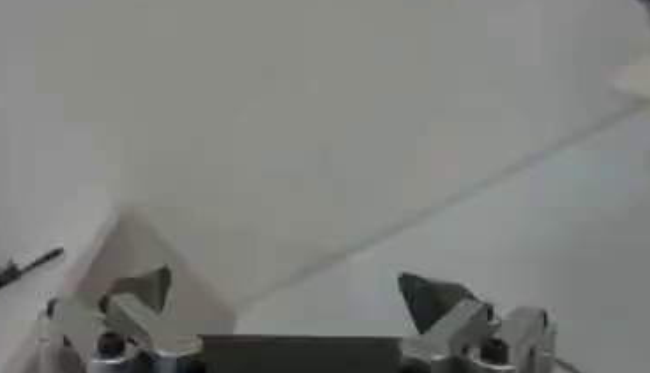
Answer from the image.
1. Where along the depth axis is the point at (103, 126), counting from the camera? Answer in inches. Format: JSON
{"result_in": 26.5}
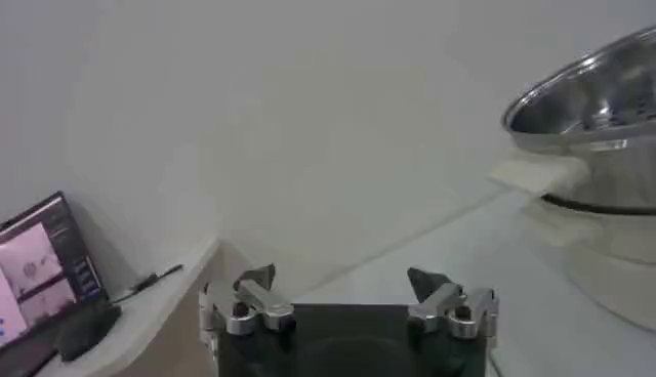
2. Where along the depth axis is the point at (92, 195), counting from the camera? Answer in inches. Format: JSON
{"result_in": 27.7}
